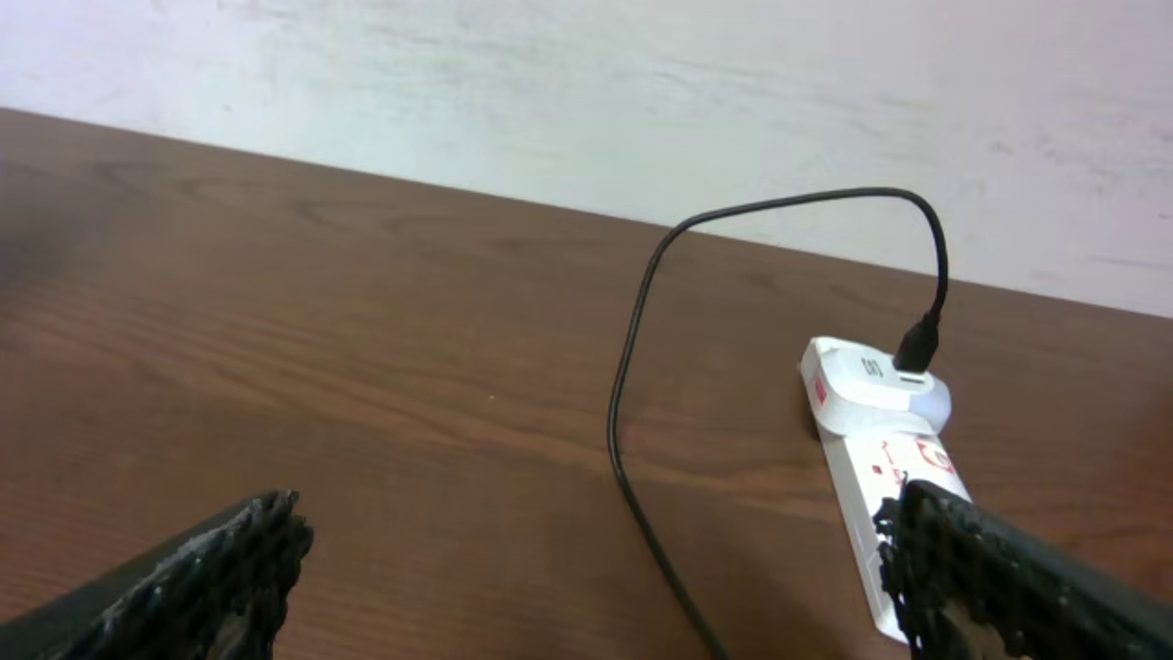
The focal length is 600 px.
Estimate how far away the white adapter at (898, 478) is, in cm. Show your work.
True span ≈ 6.2 cm
Endpoints: (839, 496), (951, 463)
Span in pixels = √((951 − 839)² + (496 − 463)²) = 117 px
Depth = focal length × true span ÷ span in pixels = 600 × 6.2 ÷ 117 = 31.8 cm
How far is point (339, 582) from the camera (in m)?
0.247
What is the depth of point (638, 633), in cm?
24.1
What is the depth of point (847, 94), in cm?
53.1
